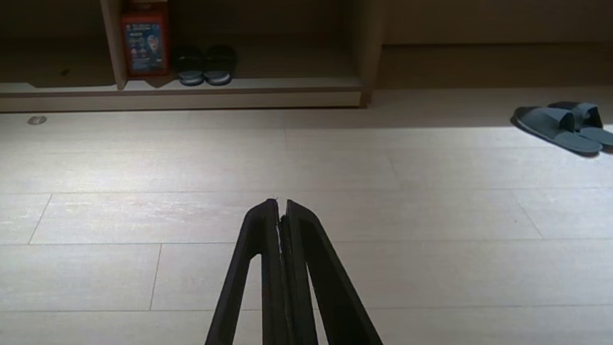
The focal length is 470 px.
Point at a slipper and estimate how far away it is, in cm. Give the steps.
Position in the image: (548, 122)
Edge pixels: (553, 142), (566, 110)
Apparent size = sqrt((566 - 553)**2 + (142 - 110)**2) = 35 px
Real size ~ 10.0 cm
Distance = focal length * real size / apparent size = 470 * 10.0 / 35 = 134.3 cm
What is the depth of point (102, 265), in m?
1.040
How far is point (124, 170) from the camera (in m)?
1.308
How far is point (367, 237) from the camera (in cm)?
110.1
